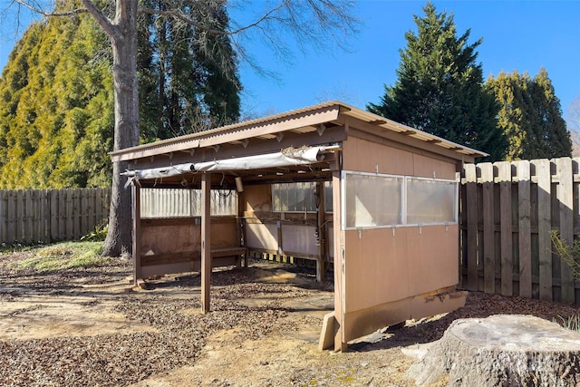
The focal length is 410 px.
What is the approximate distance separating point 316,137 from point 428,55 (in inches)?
430

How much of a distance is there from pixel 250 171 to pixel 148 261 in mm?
2637

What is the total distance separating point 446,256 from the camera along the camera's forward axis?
20.3 ft

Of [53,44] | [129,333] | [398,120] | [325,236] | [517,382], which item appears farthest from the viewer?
[53,44]

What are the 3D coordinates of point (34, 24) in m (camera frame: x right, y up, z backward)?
(-13.22, 8.73, -21.48)

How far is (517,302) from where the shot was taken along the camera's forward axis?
615cm

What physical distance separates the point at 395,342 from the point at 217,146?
11.1ft

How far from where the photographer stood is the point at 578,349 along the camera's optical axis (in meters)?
2.68

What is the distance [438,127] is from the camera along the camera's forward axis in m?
13.2

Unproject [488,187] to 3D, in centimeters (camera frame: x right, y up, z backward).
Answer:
(326, 10, -680)

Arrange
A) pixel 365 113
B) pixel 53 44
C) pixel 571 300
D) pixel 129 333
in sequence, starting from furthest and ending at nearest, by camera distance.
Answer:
pixel 53 44 → pixel 571 300 → pixel 129 333 → pixel 365 113

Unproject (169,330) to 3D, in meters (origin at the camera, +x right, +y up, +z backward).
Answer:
(-1.48, -1.67, -5.07)

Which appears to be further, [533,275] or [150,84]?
[150,84]

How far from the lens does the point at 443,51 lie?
1342 cm

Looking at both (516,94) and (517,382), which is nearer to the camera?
(517,382)

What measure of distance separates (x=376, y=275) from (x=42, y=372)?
11.3 feet

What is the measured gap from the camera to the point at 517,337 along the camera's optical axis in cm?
294

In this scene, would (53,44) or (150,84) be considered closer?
(150,84)

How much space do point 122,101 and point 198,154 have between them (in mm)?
4962

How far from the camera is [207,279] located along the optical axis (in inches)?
230

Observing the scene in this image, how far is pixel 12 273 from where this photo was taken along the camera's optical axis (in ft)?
29.3

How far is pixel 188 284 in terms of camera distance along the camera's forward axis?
26.1ft

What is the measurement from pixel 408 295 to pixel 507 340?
238 centimetres
